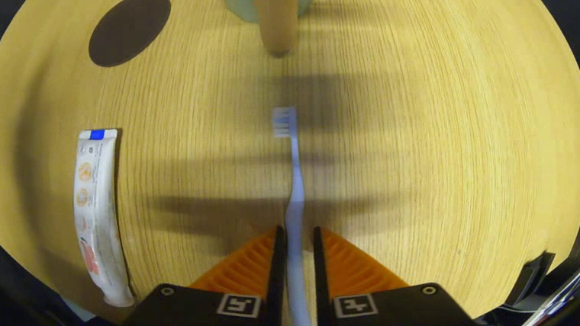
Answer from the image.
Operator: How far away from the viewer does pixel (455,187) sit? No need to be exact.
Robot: 0.15 m
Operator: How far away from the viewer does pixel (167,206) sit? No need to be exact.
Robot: 0.15 m
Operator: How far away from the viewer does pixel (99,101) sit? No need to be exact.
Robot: 0.15 m
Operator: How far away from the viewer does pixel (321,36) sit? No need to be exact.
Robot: 0.15 m
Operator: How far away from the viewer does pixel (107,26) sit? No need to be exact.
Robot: 0.15 m
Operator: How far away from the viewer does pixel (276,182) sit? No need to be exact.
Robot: 0.15 m
